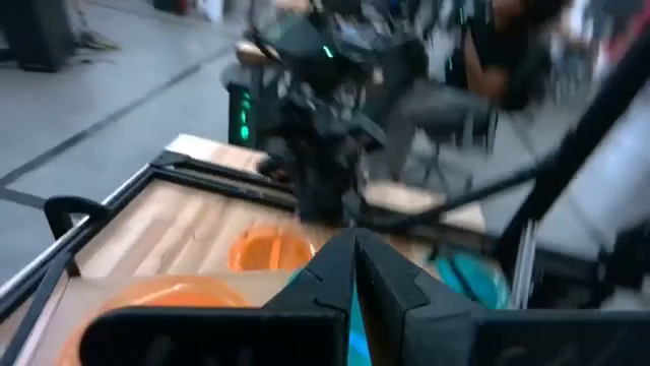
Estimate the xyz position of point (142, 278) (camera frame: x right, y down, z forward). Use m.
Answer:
(-0.184, 0.092, 0.326)

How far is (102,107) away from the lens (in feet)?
8.483

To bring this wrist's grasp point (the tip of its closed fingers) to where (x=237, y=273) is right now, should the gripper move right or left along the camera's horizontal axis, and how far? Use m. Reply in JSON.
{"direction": "left", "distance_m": 0.106}

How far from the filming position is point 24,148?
80.34 inches

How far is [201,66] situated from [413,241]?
11.692 ft

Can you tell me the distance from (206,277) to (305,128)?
0.190 m

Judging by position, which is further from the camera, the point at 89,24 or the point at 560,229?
the point at 89,24

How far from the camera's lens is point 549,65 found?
183.5 cm

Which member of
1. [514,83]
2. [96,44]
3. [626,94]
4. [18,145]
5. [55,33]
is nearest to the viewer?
[626,94]

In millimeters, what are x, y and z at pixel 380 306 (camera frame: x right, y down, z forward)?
(12, 27, 74)

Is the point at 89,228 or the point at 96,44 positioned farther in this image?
the point at 96,44

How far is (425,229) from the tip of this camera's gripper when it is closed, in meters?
0.604

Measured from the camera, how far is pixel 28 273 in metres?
0.453

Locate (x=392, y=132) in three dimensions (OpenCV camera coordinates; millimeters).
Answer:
(404, -329, 2030)

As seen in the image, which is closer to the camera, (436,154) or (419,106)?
(419,106)

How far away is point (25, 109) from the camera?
2375 millimetres

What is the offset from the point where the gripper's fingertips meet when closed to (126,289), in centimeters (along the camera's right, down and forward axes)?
(-20.3, 8.0, 20.5)

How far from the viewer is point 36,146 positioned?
2076 mm

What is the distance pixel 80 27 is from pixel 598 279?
4595 millimetres

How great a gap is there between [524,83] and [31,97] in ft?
11.337

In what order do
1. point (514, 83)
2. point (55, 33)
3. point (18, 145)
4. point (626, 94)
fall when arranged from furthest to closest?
point (55, 33) > point (18, 145) > point (514, 83) > point (626, 94)

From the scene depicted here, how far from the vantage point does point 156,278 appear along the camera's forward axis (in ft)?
1.078

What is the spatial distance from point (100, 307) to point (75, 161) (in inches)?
87.89

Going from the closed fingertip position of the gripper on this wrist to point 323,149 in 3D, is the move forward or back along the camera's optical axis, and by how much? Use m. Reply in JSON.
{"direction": "forward", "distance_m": 0.267}

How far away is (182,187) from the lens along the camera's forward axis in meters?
0.679

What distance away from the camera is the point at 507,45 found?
5.270 ft

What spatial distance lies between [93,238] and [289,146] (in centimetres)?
40.0
